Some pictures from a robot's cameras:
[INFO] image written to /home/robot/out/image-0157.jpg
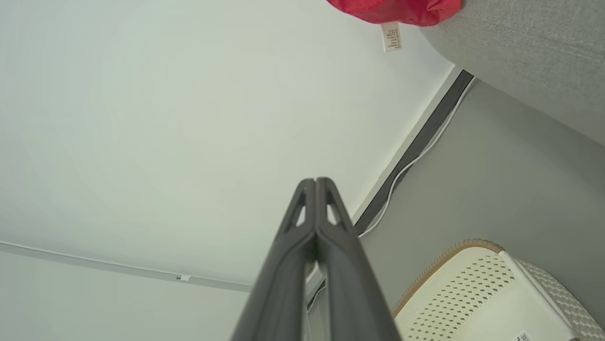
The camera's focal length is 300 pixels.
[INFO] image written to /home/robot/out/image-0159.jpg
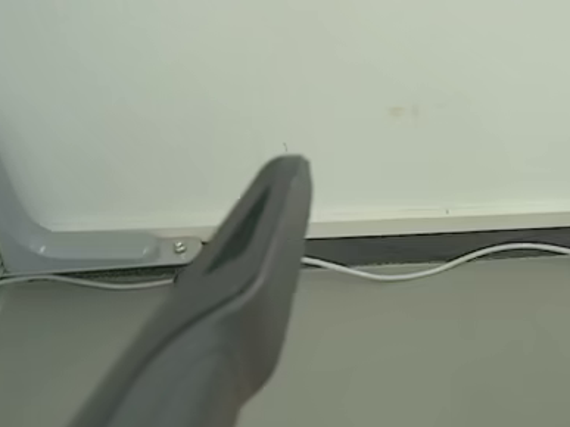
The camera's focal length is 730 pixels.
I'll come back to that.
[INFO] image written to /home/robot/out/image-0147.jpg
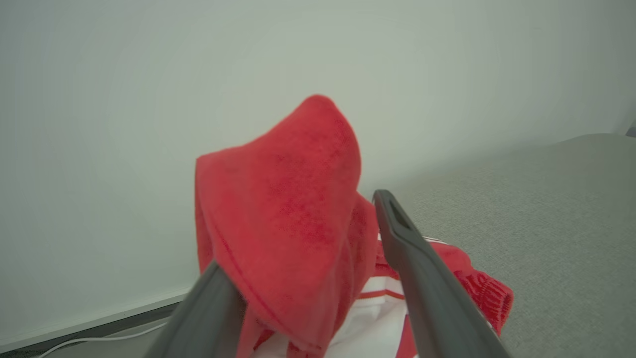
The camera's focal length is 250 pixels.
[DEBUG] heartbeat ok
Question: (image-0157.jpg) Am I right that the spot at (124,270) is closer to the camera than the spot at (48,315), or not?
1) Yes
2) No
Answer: 2

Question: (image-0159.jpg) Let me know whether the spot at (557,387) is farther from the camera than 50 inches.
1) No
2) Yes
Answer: 1

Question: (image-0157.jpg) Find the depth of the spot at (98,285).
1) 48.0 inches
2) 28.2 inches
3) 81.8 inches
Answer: 2

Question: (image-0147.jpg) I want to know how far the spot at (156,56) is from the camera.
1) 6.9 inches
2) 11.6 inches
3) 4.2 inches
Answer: 2

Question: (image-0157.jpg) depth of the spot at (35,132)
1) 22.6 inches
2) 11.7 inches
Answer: 1

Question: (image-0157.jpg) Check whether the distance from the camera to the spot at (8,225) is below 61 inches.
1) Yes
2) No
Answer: 1

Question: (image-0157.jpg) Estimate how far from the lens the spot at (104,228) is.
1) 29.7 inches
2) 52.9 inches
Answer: 1

